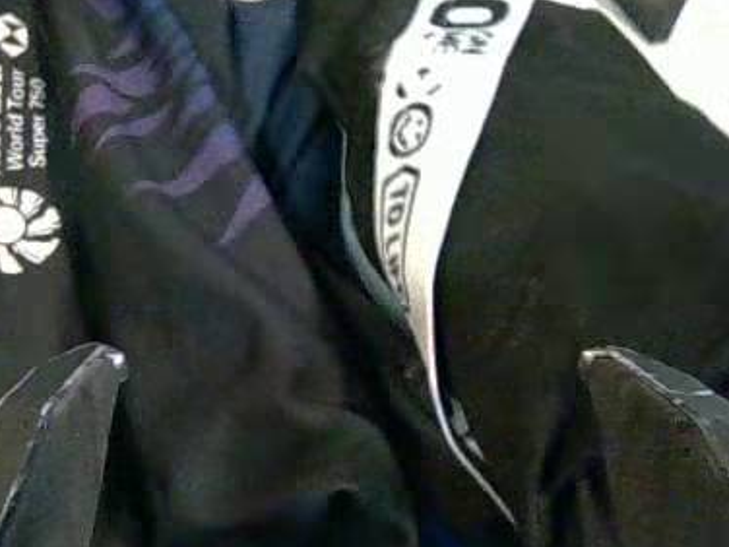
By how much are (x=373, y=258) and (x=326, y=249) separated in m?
0.021

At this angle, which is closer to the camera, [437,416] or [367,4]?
[437,416]

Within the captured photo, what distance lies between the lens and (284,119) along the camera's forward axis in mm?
235

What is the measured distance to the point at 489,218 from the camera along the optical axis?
0.176m

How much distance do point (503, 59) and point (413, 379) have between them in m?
0.085

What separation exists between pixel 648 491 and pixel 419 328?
3.35 inches

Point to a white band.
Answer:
(452, 99)

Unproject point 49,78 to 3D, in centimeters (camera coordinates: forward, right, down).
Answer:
(23.7, -9.8, -6.1)

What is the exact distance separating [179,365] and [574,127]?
4.27 inches

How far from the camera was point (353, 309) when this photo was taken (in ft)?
0.638

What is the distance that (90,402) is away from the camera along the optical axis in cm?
9.6

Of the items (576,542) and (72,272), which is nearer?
(576,542)

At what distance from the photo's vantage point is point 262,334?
0.186 meters

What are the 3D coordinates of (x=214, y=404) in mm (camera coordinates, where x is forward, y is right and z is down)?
(180, -35, 30)

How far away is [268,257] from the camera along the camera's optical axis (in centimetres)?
19.9

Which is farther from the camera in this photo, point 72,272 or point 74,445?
point 72,272

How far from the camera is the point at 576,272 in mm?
166

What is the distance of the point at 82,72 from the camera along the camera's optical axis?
0.231 m
